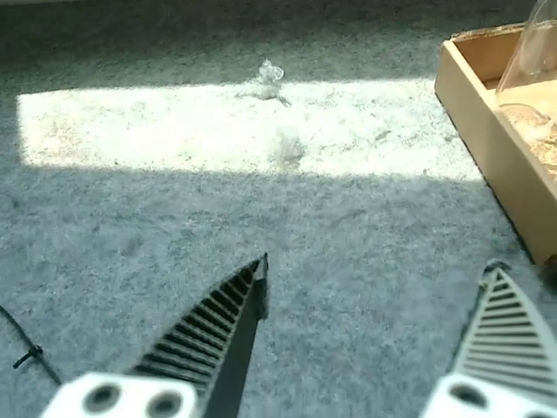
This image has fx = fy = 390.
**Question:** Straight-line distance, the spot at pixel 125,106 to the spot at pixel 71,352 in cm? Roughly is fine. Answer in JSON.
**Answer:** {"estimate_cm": 19}

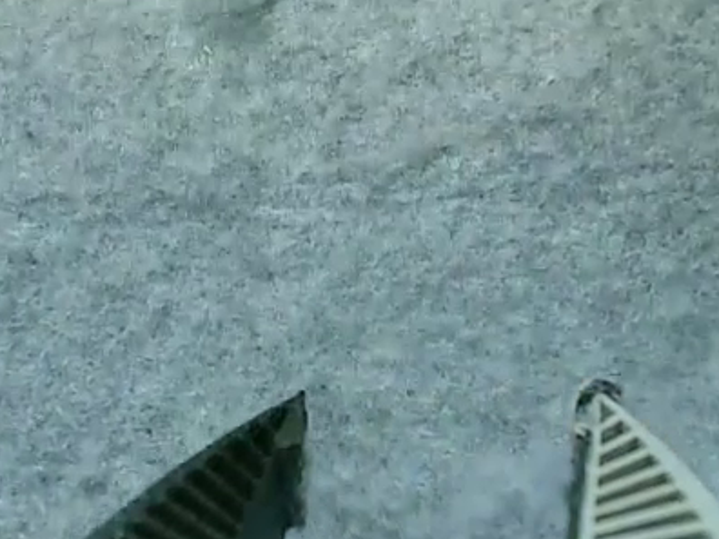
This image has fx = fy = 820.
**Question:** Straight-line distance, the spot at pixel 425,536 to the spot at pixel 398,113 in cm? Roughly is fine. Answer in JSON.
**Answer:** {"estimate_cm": 10}

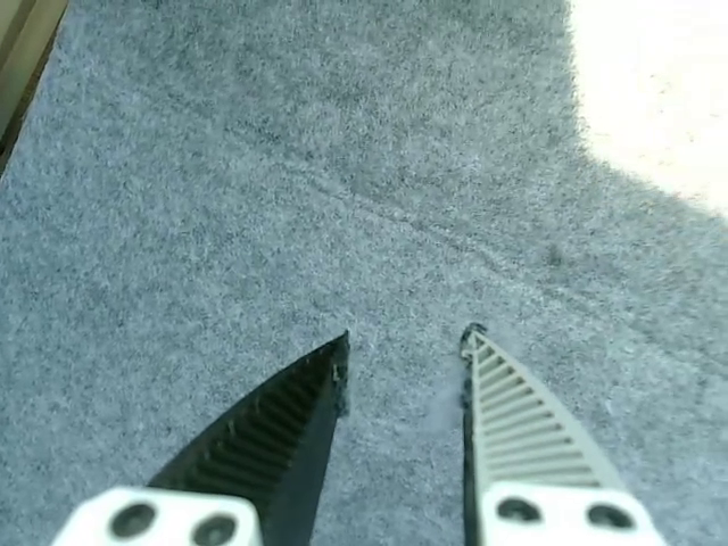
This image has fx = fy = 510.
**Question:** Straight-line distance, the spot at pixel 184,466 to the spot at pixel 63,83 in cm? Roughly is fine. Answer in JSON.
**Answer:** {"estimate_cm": 24}

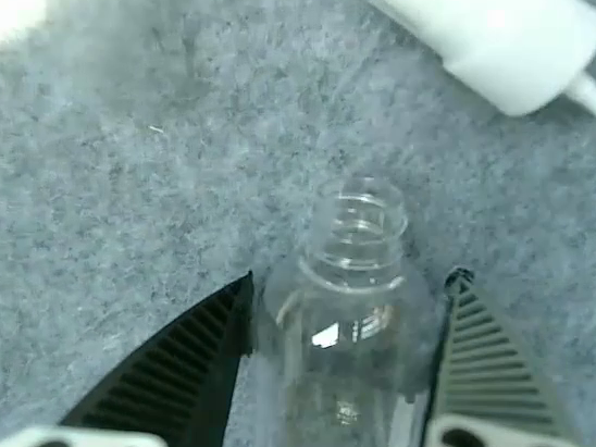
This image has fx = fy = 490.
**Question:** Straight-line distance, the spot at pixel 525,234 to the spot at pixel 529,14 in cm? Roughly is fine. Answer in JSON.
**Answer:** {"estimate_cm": 6}

